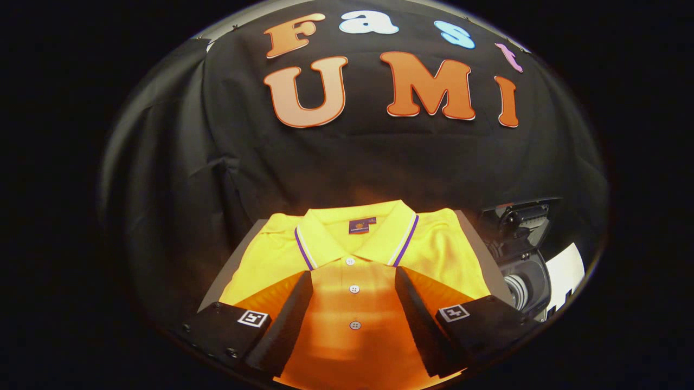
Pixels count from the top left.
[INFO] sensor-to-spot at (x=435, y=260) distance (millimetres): 197
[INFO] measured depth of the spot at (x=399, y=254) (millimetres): 212
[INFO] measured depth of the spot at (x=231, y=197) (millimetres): 709
